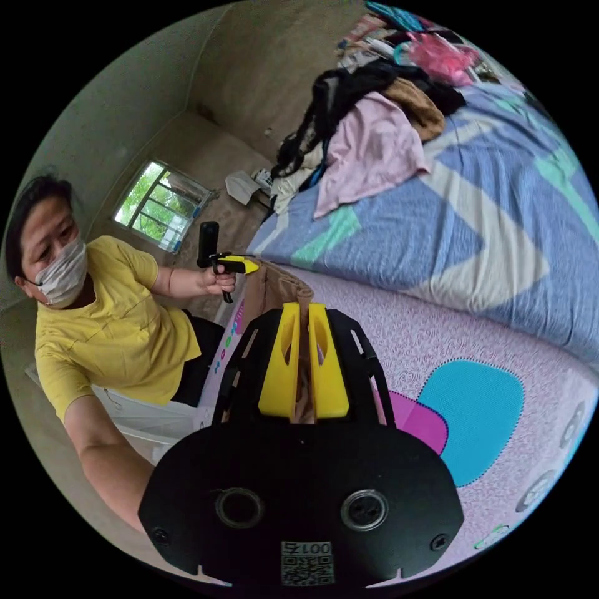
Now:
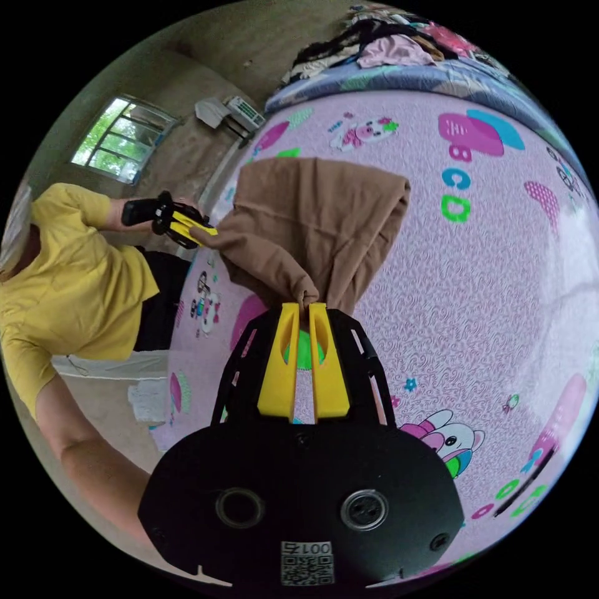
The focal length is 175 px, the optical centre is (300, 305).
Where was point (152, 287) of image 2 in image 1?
[195, 350]
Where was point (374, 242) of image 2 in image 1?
hidden
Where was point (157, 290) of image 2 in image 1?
[199, 353]
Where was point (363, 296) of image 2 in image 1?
hidden
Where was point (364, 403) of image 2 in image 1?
on the gripper
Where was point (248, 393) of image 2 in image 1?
on the gripper
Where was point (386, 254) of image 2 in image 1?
hidden
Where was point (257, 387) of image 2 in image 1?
on the gripper
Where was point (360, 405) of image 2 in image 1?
on the gripper
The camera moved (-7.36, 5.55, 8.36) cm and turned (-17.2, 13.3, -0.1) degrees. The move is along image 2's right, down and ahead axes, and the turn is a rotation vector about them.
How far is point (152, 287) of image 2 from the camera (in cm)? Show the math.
Same point in image 1: (195, 350)
Lens distortion: too large to triangulate
Estimated depth: about 38.3 cm
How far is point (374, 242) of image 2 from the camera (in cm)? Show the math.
Same point in image 1: hidden, so can't triangulate
Estimated depth: about 16.2 cm
